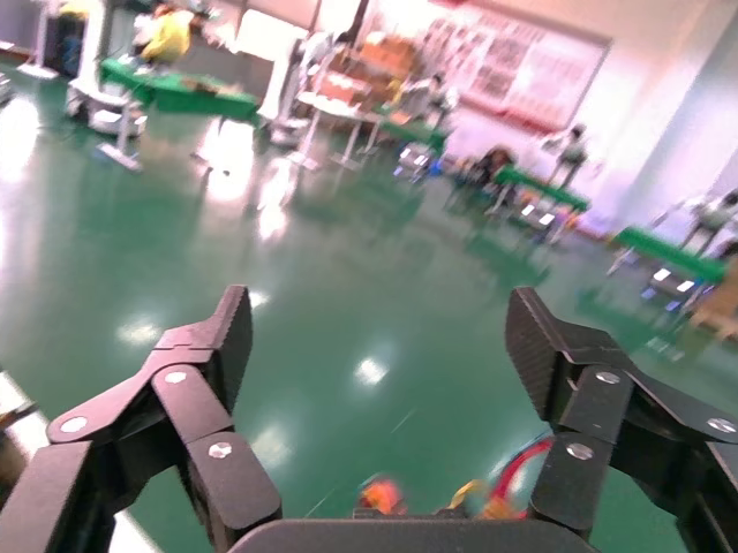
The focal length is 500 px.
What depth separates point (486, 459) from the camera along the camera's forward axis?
6.156ft

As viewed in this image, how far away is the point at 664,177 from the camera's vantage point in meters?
5.174

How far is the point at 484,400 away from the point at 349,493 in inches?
32.98

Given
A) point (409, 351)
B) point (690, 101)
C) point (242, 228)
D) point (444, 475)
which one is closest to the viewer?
point (444, 475)

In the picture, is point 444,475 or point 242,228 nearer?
point 444,475

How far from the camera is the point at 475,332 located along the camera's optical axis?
2.645 meters

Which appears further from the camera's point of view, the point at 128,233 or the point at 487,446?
the point at 128,233

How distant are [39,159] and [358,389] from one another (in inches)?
93.47

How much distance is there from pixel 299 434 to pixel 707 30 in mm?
5323

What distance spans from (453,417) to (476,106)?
4.535m

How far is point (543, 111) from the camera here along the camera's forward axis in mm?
5469

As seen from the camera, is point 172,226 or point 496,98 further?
point 496,98

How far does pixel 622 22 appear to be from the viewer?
5.012m

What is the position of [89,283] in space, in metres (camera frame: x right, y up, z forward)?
(-1.179, -0.031, 2.060)

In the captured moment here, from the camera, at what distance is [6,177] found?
258.1cm

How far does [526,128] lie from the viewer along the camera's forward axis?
18.283ft

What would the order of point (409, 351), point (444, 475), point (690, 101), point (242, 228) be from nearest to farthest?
point (444, 475)
point (409, 351)
point (242, 228)
point (690, 101)

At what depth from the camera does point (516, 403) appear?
2231 mm

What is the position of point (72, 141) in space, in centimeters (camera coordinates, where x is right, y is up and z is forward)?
(-194.2, 88.6, 319.3)

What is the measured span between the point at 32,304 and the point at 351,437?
4.314ft

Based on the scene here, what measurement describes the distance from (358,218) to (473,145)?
290.3 cm

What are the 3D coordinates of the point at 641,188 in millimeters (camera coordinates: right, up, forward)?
(2790, 906, 5267)

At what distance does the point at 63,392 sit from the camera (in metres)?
1.571
